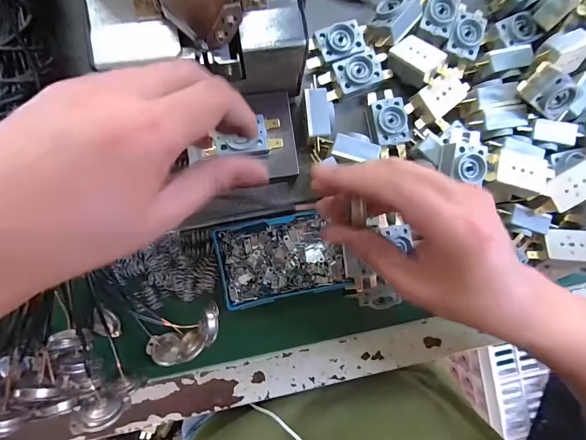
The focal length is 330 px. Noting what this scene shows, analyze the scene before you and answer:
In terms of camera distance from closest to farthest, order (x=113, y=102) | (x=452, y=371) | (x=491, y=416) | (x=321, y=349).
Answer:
(x=113, y=102), (x=321, y=349), (x=491, y=416), (x=452, y=371)

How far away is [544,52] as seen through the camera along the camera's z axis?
246 millimetres

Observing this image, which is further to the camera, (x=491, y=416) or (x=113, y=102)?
(x=491, y=416)

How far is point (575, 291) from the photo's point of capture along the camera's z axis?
324mm

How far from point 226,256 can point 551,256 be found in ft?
0.89

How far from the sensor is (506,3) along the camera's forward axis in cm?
27.4

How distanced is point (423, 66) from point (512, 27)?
8.9 centimetres

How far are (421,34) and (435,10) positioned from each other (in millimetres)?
19

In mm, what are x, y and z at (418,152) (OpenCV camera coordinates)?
(99, -54, 257)

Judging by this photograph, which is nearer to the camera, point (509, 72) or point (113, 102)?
point (113, 102)

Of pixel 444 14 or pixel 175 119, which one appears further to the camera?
pixel 444 14

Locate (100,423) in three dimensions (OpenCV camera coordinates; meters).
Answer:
(-0.127, 0.134, 0.215)

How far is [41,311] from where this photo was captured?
0.23m

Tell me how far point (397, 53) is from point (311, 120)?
0.301ft

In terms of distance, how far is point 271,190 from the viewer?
0.888 feet

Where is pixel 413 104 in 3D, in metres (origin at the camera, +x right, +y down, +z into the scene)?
(0.098, -0.094, 0.265)

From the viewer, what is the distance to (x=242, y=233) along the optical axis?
0.28 m

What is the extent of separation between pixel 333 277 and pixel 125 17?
235 millimetres

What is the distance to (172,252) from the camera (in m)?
0.28

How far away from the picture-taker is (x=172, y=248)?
0.898 feet

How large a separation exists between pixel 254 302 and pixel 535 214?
9.55 inches

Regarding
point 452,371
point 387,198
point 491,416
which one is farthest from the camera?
point 452,371

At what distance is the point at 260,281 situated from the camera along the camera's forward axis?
285mm
